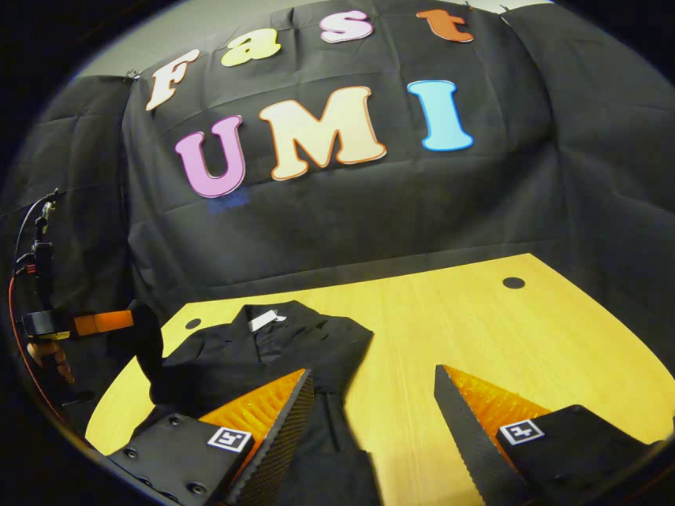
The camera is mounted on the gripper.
i need the depth for pixel x=162, y=253
[1] 16.9 inches [2] 36.6 inches
[2]
For this image, is pixel x=336, y=264 less than 20 inches away from the camera?
[1] Yes [2] No
[2]
Work out how far pixel x=341, y=348 is from pixel x=254, y=115.
[1] 32.7 inches [2] 66.1 inches [3] 46.5 inches
[1]
How far into the scene is pixel x=225, y=266, counting from the camera?
[1] 19.7 inches [2] 36.5 inches
[2]
Depth ordering question: pixel x=341, y=348 in front of pixel x=355, y=102 relative to the camera?
[1] Yes [2] No
[1]
What distance is pixel x=254, y=115 from the camera at?
[1] 28.6 inches [2] 14.4 inches
[1]
Need depth of pixel x=352, y=103 from the camera.
[1] 27.1 inches [2] 12.5 inches
[1]
Measure pixel x=355, y=102 to pixel x=162, y=253, straight line.
[1] 38.2 inches [2] 13.1 inches [3] 65.3 inches [4] 22.3 inches
[1]
